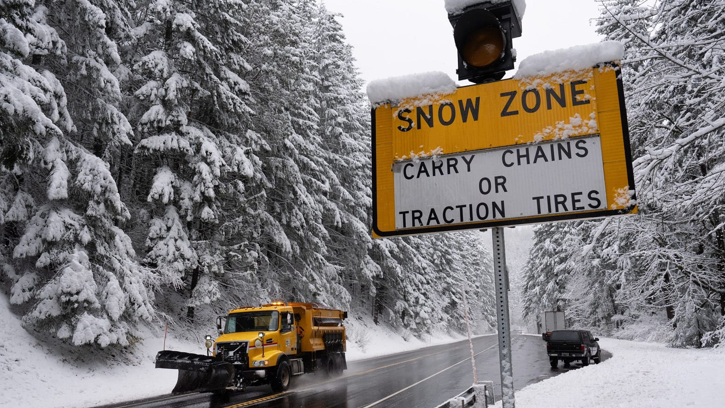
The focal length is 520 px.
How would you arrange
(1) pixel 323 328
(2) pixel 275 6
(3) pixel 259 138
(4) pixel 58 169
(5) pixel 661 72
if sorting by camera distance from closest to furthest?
(5) pixel 661 72, (4) pixel 58 169, (1) pixel 323 328, (3) pixel 259 138, (2) pixel 275 6

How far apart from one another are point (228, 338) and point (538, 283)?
2104 inches

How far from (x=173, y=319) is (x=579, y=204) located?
22.6m

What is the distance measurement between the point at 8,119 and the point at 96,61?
738cm

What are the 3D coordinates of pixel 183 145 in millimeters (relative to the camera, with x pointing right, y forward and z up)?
(-6777, 19573, 2199)

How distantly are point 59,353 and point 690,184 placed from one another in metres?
17.4

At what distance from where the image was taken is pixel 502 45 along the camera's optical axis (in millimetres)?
2864

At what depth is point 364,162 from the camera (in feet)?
113

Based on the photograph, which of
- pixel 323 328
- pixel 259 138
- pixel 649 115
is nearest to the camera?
pixel 649 115

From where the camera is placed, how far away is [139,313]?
1664cm

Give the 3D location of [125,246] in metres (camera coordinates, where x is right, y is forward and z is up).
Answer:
(-7.85, 17.28, -1.40)

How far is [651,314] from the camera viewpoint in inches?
1637

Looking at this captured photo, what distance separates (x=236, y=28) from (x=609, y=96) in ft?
73.5

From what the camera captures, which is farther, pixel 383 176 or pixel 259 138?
pixel 259 138

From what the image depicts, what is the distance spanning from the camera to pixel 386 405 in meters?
13.0

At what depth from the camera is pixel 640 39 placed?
5497 mm

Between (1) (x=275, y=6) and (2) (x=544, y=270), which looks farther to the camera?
(2) (x=544, y=270)

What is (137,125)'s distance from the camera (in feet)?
66.1

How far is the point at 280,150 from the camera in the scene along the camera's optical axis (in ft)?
85.4

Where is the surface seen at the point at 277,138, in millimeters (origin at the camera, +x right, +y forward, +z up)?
(-4154, 25317, 3227)

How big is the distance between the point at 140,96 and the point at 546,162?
19.6 metres

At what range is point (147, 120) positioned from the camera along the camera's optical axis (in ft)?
64.0

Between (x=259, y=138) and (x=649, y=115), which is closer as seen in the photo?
(x=649, y=115)
